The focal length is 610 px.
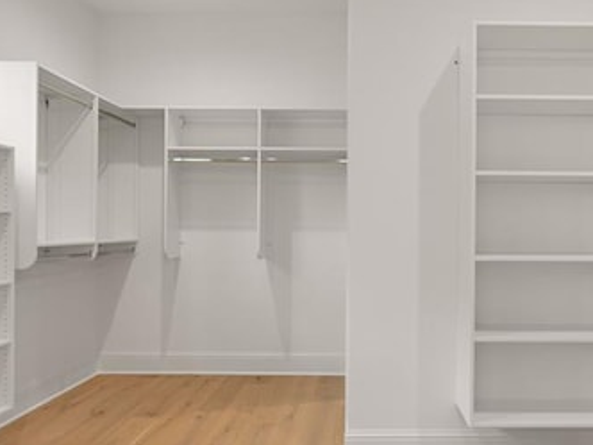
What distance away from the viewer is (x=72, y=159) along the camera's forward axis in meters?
4.20

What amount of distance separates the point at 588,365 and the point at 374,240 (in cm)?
120

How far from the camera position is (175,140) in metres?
4.83

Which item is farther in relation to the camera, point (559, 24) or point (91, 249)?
point (91, 249)

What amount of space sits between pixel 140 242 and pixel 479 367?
310cm

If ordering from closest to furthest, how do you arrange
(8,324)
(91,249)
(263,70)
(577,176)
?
1. (577,176)
2. (8,324)
3. (91,249)
4. (263,70)

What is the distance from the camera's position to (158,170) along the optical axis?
507 centimetres

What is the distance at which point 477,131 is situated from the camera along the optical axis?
2882mm

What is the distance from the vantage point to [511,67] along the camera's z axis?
9.40 feet

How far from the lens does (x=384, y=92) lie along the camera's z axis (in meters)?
2.93

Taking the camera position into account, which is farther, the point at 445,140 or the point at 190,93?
the point at 190,93

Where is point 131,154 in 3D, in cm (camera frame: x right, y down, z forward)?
(-129, -53, 507)

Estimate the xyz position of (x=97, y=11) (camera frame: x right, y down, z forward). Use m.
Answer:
(-1.51, -1.61, 5.02)

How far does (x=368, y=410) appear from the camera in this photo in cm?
288

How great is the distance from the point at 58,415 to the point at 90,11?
2.97 m

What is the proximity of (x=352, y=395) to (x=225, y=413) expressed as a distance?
1.21m

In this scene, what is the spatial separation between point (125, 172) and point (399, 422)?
3.16m

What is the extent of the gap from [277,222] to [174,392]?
1496 mm

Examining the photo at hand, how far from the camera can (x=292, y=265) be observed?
492 centimetres

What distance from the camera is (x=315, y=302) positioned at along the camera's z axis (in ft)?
16.0

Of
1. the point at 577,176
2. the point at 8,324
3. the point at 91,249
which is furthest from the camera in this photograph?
the point at 91,249

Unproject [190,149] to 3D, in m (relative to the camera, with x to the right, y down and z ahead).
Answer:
(-0.76, -0.53, 4.63)

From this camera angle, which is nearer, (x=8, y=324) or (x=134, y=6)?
(x=8, y=324)
